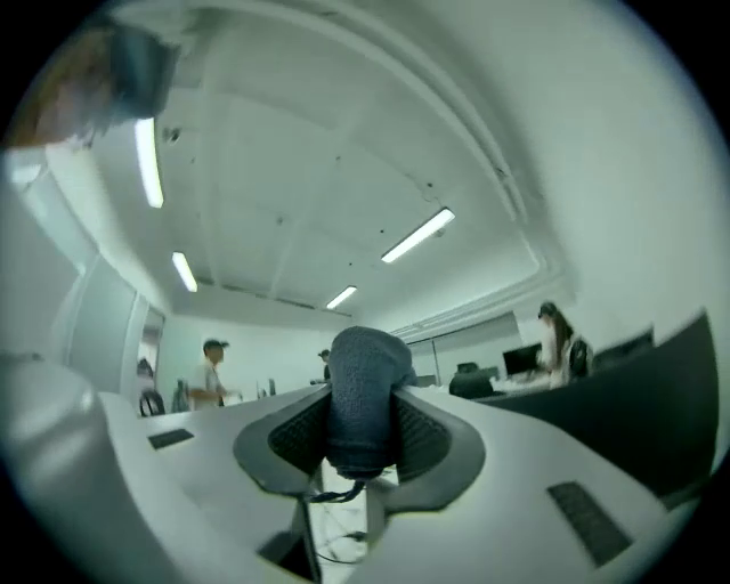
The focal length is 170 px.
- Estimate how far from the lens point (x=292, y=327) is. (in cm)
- 433.1cm.
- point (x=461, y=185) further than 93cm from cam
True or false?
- True.
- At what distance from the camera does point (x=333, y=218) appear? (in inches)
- 96.9in.
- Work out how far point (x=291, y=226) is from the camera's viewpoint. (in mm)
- 2475mm.
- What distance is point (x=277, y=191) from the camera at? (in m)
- 1.895m.
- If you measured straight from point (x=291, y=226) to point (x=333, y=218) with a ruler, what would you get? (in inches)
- 27.0in.
